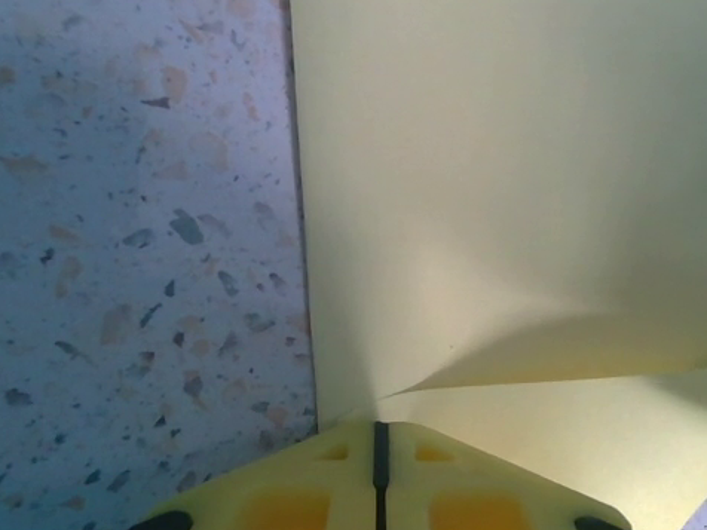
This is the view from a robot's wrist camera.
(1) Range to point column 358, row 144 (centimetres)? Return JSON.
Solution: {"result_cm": 8.5}
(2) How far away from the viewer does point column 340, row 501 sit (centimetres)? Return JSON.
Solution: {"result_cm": 6.8}
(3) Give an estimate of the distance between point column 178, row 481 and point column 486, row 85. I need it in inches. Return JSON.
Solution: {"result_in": 3.0}
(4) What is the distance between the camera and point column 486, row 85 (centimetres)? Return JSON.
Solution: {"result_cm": 9.4}
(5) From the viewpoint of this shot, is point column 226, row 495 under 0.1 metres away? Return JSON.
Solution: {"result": true}
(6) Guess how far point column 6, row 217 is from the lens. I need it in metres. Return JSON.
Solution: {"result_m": 0.066}
